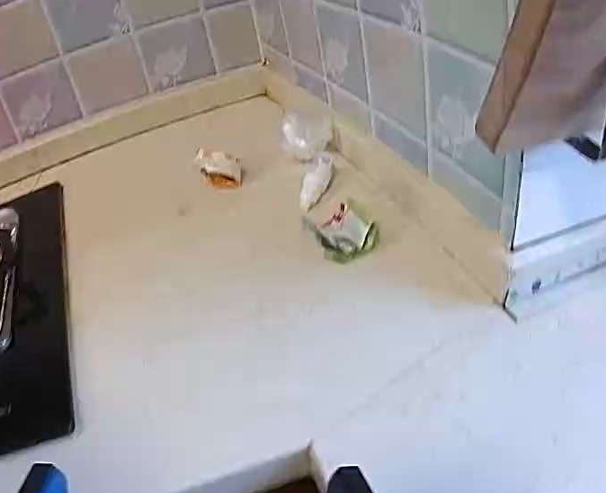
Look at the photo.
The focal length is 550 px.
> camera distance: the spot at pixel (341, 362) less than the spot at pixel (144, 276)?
Yep
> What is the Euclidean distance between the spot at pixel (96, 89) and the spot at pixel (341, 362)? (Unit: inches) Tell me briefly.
Somewhere around 23.8in.
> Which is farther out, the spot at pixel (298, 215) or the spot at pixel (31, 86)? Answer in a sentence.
The spot at pixel (31, 86) is farther.
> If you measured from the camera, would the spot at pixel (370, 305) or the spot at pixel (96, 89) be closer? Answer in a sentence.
The spot at pixel (370, 305) sits closer.
